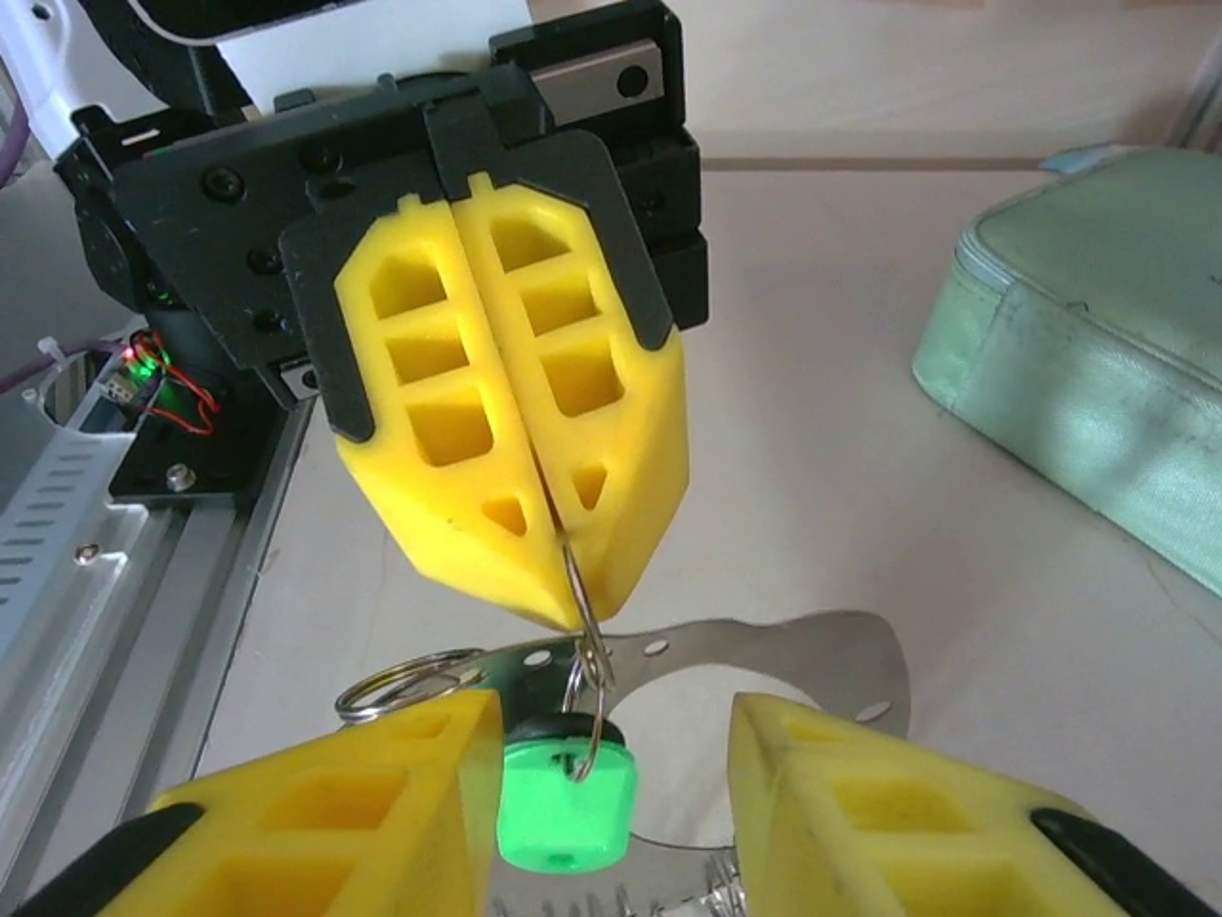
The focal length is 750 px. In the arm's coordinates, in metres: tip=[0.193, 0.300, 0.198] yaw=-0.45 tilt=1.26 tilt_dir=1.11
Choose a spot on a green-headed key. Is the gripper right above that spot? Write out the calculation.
Green-headed key: pixel (562, 803)
Spot straight below the gripper: (614, 758)
Offset right in the picture ≈ -0.007 m
Offset up in the picture ≈ -0.003 m
Picture right, in the arm's axes = (cos(yaw), sin(yaw)) = (cos(-0.45), sin(-0.45)) = (0.900, -0.435)
Picture up, in the arm's axes = (-sin(yaw), cos(yaw)) = (0.435, 0.900)
Move = offset right · picture right + offset up · picture up = -0.007 · (0.900, -0.435) + (-0.003) · (0.435, 0.900) = (-0.008, 0.000) m
Goal = tip + move = (0.193, 0.300) + (-0.008, 0.000) = (0.185, 0.300) m
Distance to move = √((-0.008)² + 0.000²) = 0.008 m
Lined up (within 0.02 m)? 0.008 < 0.02, so yes
